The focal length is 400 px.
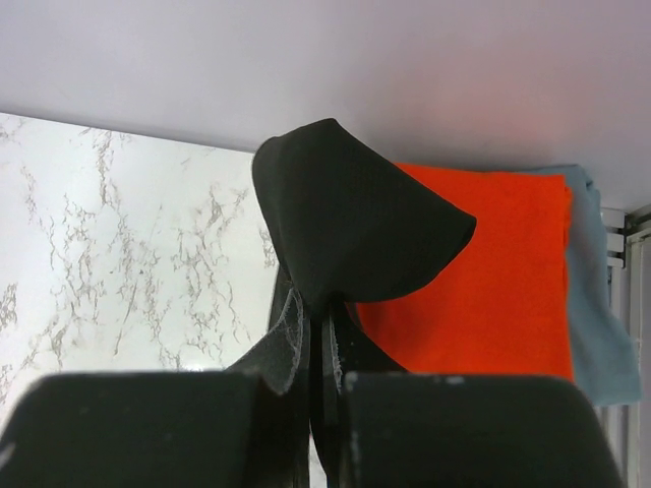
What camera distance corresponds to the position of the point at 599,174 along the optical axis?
402 millimetres

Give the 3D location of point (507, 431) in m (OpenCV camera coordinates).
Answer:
(0.014, 0.015, 0.031)

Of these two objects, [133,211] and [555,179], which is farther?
[133,211]

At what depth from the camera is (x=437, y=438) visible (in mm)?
31

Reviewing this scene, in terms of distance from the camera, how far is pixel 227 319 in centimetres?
45.2

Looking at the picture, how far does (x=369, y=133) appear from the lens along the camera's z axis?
0.417m

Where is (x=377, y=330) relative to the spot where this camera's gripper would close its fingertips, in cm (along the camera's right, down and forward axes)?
(4.8, 5.2, 18.8)

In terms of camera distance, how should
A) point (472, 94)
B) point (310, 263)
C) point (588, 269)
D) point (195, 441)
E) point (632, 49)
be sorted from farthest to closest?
point (588, 269), point (472, 94), point (632, 49), point (310, 263), point (195, 441)

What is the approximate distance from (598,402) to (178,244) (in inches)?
17.90

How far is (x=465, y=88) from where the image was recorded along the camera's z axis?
31.9 cm

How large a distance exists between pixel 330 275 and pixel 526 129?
307 mm

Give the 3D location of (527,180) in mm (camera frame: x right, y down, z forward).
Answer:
(194, -61, 377)

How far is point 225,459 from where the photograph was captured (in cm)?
3.0

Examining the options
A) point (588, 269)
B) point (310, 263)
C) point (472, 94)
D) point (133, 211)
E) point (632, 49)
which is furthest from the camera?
point (133, 211)

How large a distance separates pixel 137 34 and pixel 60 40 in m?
0.092

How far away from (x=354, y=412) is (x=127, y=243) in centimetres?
51.1

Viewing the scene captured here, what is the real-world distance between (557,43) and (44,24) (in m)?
0.417

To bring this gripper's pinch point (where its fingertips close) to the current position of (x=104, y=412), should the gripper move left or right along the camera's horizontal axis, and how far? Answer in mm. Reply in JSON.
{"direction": "left", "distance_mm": 16}

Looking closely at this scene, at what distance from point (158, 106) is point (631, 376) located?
537mm

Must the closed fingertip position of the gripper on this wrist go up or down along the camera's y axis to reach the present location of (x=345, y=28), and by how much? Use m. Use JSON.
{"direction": "up", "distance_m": 0.176}

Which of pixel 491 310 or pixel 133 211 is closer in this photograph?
pixel 491 310

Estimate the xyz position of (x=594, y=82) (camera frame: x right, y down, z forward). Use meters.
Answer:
(0.197, -0.118, 0.285)

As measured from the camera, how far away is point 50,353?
1.489 ft

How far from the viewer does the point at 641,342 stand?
435 mm

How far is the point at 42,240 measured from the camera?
491mm

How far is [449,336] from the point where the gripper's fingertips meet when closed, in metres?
0.213

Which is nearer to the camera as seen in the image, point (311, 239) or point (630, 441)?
point (311, 239)
